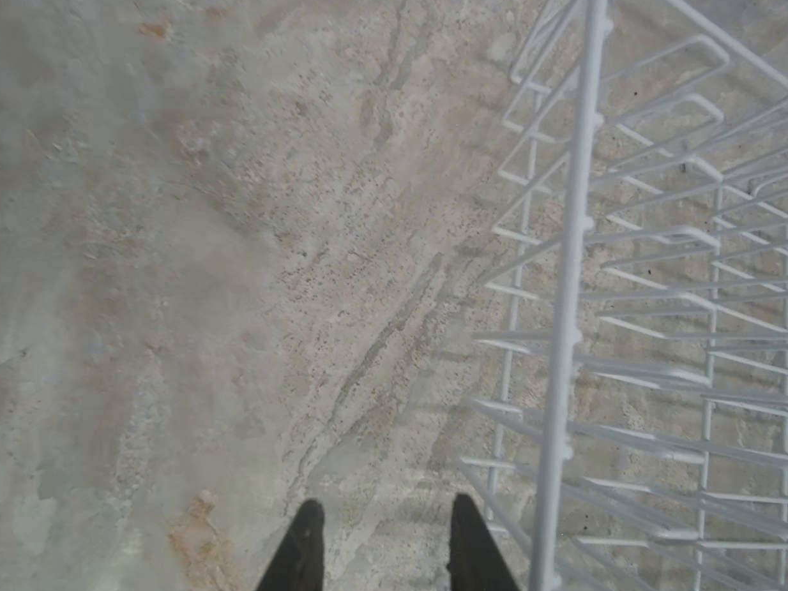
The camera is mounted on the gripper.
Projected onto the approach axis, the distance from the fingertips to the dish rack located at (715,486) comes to 0.133 metres.
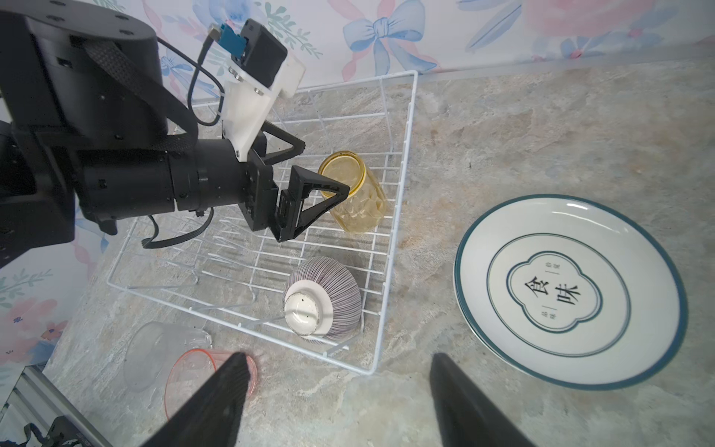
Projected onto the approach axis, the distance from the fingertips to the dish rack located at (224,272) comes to 0.319 metres.
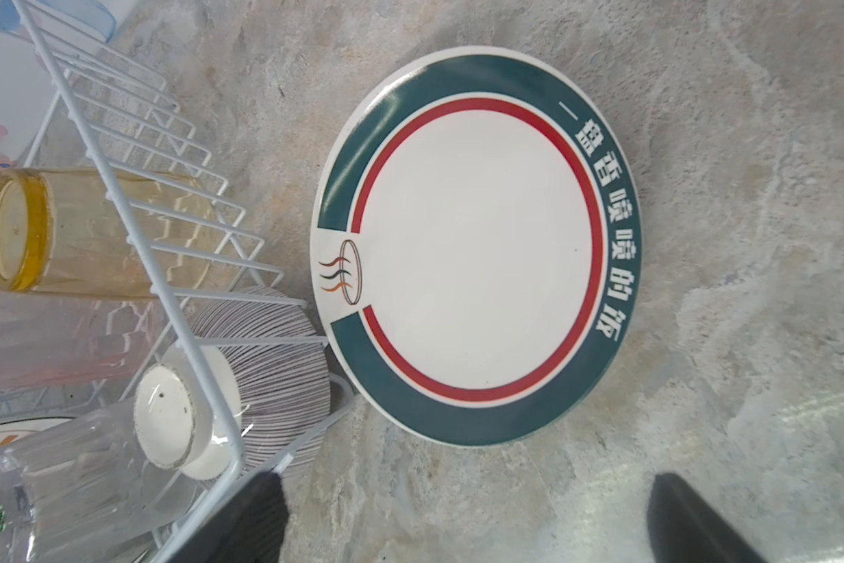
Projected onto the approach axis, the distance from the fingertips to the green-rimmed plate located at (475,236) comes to 0.146 metres.
